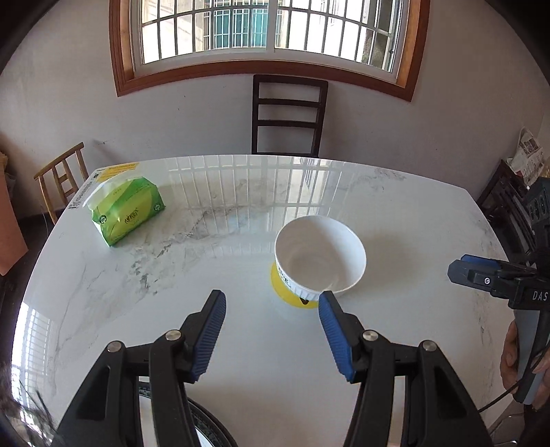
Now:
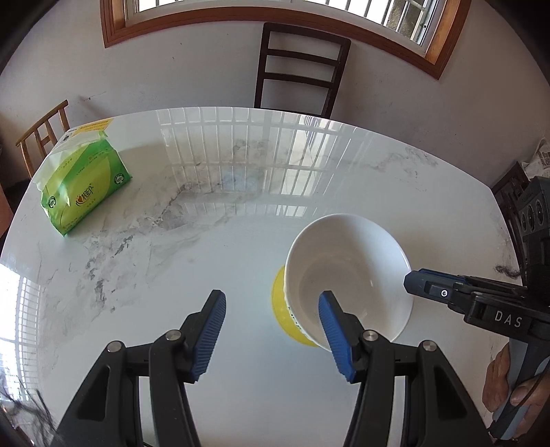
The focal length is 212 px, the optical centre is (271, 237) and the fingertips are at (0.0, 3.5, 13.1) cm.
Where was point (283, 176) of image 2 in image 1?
[281, 201]
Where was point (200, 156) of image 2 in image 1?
[215, 192]
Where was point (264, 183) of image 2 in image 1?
[263, 207]
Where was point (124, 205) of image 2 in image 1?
[162, 225]
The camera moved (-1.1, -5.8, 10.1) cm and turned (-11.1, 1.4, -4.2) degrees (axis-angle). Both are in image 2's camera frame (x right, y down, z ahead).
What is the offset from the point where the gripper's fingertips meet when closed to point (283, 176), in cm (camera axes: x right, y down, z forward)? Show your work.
Same point in image 1: (281, 201)
Lens distortion: too large to triangulate
Depth by eye ≈ 26.2 cm
Right of the camera ≈ 1.6 cm
Down from the camera ≈ -7.7 cm
Offset = (right, down, depth) − fingertips = (1.6, -7.7, 26.2) − (0.0, 3.5, 13.1) = (1.6, -11.2, 13.1) cm
Would the fingertips close on that exact spot? no
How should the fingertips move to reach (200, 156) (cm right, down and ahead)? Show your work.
Same point in image 1: (215, 192)
Lens distortion: too large to triangulate
Depth by eye ≈ 26.3 cm
Right of the camera ≈ -9.7 cm
Down from the camera ≈ -11.0 cm
Offset = (right, down, depth) − fingertips = (-9.7, -11.0, 26.3) − (0.0, 3.5, 13.1) = (-9.7, -14.5, 13.2) cm
Would the fingertips close on that exact spot? no
